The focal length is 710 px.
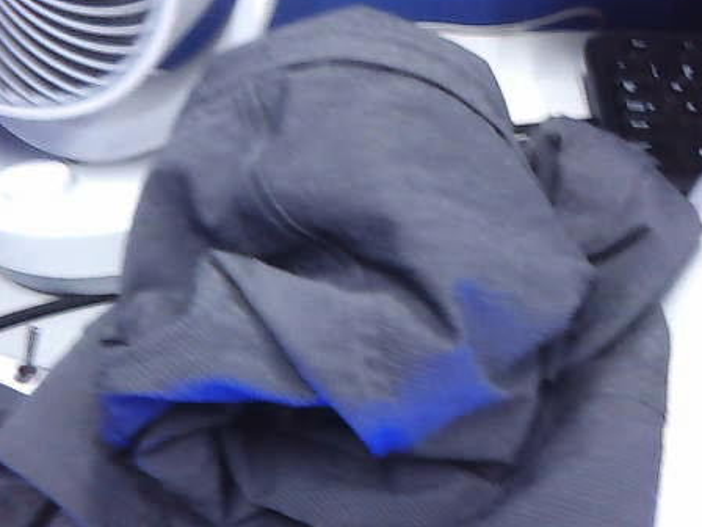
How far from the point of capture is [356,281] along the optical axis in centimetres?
21.4

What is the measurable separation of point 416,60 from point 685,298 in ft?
0.41

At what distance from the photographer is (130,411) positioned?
0.652ft

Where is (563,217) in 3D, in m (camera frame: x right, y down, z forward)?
(0.080, -0.017, 0.271)

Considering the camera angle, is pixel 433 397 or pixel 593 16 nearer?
pixel 433 397

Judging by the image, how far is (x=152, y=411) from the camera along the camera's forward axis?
203 mm

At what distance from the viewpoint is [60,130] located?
41.4 cm

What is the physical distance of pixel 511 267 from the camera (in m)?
0.21

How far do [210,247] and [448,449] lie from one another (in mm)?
105

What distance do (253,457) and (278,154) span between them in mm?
101

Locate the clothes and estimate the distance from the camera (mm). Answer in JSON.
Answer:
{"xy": [392, 331], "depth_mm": 195}

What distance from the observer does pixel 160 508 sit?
0.720ft

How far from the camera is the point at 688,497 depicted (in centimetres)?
20.8

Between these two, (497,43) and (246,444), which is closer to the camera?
(246,444)

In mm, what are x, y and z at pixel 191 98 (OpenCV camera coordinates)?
(-66, -69, 293)

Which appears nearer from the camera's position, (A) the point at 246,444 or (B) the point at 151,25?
(A) the point at 246,444

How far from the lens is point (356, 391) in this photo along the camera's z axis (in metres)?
0.19

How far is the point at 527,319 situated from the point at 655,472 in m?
0.06
